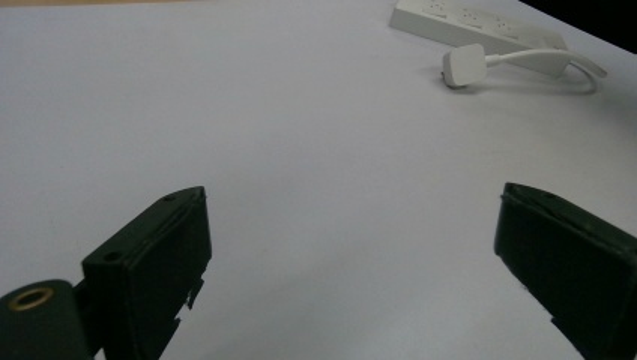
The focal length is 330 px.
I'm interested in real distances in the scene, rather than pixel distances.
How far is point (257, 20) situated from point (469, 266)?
1.077ft

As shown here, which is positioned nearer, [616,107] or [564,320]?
[564,320]

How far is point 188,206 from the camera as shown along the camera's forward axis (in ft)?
0.270

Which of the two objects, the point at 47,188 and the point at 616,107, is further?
the point at 616,107

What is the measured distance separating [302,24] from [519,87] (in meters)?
0.249

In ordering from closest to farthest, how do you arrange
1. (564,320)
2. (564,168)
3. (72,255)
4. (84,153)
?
(564,320) → (72,255) → (84,153) → (564,168)

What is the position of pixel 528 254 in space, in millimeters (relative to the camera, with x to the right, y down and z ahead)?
(49, 17, 76)

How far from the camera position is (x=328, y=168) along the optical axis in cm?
22.2

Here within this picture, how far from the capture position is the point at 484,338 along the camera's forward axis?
6.24 inches

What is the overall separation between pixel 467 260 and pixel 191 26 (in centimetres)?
33.0

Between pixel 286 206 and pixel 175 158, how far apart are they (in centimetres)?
7.9

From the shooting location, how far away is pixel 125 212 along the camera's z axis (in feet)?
0.576

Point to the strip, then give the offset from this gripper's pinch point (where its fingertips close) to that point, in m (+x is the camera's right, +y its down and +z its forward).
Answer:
(481, 26), offset (0.188, -0.195, 0.279)

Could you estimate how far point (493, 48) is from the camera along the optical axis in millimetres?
385

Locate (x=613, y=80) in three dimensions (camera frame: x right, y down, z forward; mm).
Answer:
(369, -125, 405)

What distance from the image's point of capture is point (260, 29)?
1.147ft

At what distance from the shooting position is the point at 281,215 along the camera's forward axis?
190 mm

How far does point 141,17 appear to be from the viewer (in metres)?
0.329
